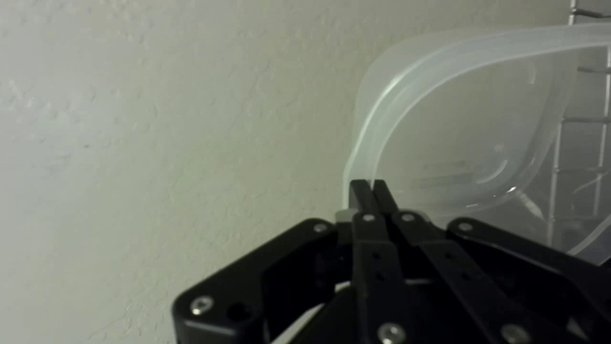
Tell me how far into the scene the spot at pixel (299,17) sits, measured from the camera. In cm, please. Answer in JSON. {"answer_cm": 32.3}
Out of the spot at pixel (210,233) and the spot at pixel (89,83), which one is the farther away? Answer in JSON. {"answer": "spot at pixel (210,233)"}
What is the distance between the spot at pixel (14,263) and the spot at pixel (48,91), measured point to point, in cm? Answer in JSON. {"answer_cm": 13.6}
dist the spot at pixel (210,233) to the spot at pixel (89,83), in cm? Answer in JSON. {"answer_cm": 15.6}
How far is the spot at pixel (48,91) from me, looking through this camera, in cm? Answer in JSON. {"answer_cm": 26.5}
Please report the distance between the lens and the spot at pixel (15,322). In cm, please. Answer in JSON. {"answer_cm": 27.6}
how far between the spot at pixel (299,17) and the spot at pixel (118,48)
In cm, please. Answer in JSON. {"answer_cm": 15.6}
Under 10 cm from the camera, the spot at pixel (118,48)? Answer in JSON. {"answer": false}
